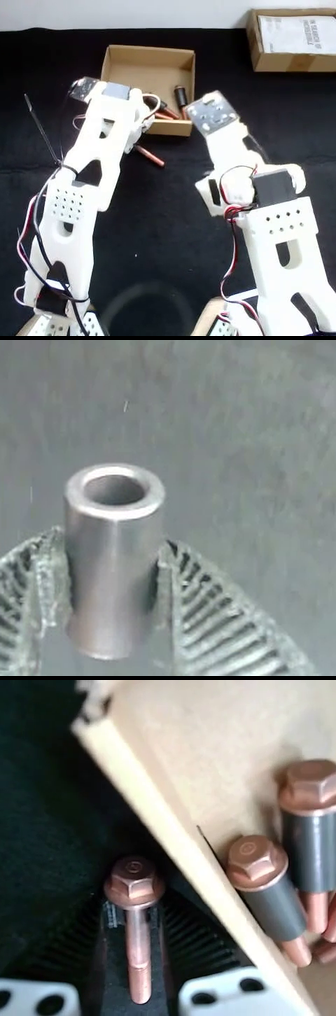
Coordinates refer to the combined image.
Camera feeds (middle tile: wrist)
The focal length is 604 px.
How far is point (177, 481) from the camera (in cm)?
24.7
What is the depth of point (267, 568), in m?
0.251
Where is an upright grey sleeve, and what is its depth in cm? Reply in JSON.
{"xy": [115, 532], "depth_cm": 11.5}
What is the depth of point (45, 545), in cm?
12.6
